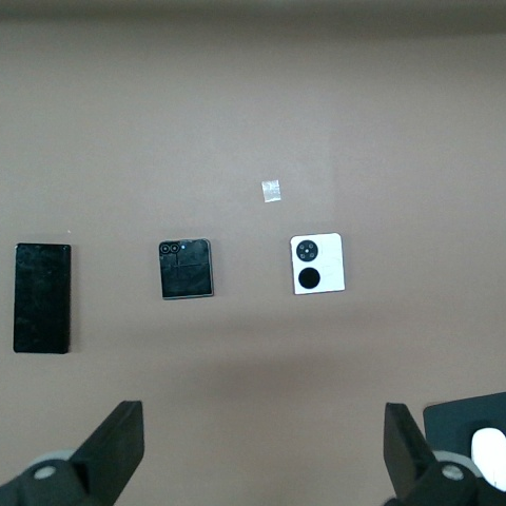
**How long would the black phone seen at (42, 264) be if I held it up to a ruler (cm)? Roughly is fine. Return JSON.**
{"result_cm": 16}

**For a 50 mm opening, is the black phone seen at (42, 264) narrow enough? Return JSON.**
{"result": false}

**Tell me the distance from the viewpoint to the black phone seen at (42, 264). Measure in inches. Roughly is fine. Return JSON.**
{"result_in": 22}

